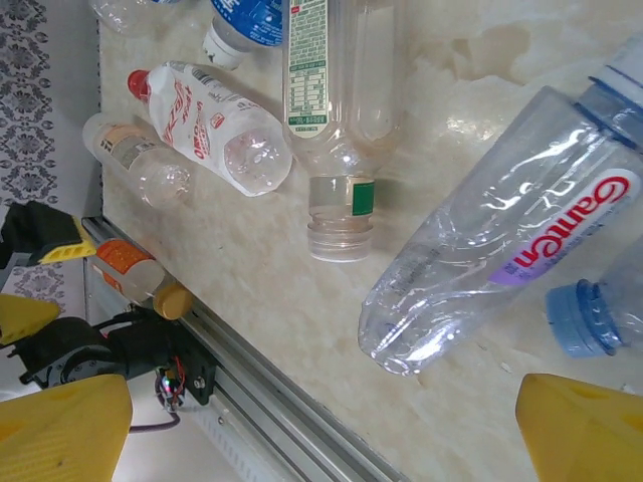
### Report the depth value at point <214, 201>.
Its depth is about 39.1 cm.

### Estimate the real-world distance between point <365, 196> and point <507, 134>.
Looks like 8.9 cm.

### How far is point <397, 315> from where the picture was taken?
Its depth is about 20.3 cm.

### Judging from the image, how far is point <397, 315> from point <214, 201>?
It comes to 25.1 cm.

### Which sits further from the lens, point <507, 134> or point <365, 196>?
Point <365, 196>, by depth.

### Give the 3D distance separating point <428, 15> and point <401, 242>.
I get 13.1 cm.

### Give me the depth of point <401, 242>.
It's about 25.4 cm away.

